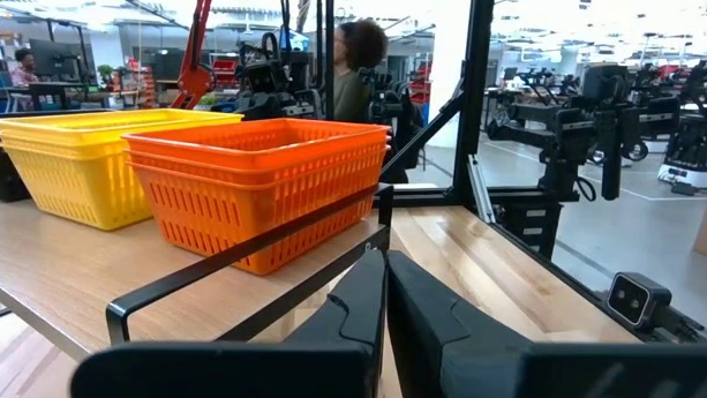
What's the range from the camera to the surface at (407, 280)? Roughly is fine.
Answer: Maybe 0.08 m.
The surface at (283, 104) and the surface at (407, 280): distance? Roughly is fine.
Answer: 0.60 m or so.
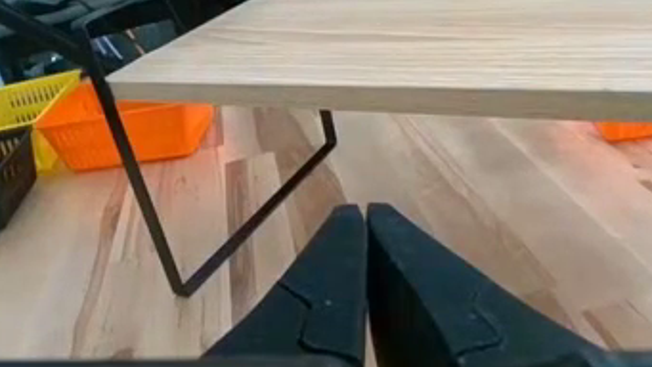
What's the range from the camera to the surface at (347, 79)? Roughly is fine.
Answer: Maybe 0.26 m.
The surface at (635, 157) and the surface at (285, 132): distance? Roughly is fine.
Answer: 0.30 m or so.
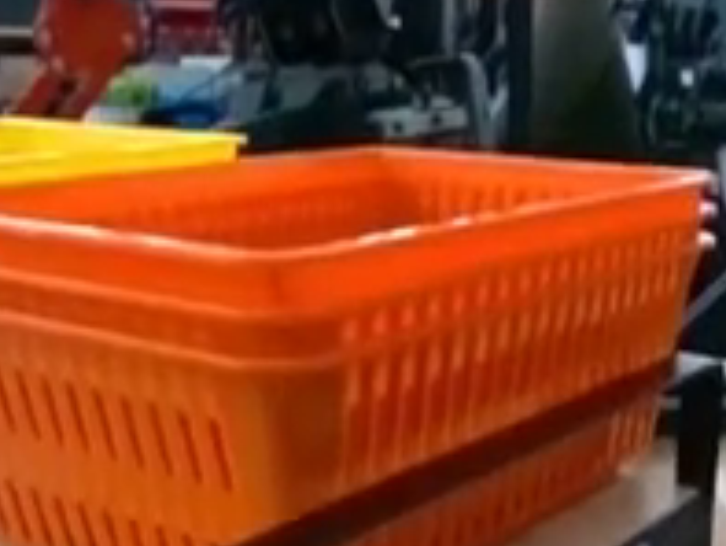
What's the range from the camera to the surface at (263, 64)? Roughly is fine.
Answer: Maybe 0.64 m.
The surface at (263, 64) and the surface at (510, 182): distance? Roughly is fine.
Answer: 0.33 m or so.
